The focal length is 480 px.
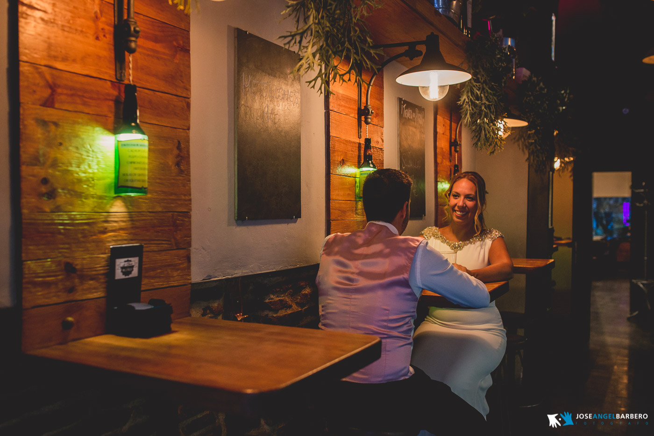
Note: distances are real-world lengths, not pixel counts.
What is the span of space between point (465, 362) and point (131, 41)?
213cm

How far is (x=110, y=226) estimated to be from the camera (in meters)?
1.59

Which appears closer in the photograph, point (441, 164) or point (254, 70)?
point (254, 70)

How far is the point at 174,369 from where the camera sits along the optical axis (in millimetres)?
1143

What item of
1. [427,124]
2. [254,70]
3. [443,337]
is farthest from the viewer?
[427,124]

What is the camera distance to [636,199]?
8719 millimetres

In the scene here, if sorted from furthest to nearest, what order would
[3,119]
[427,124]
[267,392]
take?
[427,124]
[3,119]
[267,392]

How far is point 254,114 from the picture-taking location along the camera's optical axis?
2.24 meters

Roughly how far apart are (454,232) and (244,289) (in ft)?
5.84

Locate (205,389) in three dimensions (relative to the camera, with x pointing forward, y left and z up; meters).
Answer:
(1.03, 0.26, -0.37)

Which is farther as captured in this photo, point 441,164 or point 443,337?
point 441,164

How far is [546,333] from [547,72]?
2.97 meters

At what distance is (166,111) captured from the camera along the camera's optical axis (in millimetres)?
1793

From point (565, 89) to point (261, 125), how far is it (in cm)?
410

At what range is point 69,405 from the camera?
1.48 meters

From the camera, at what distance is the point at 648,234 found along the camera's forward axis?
838 centimetres

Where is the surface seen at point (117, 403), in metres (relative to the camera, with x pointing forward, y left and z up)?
(1.63, 0.71, -0.63)

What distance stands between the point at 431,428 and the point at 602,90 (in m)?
7.38

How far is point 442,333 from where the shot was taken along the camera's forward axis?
2721mm

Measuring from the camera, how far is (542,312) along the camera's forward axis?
484 cm

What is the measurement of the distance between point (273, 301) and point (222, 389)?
53.0 inches

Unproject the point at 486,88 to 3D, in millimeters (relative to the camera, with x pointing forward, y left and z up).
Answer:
(3605, -1196, 973)

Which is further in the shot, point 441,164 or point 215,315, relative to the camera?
point 441,164
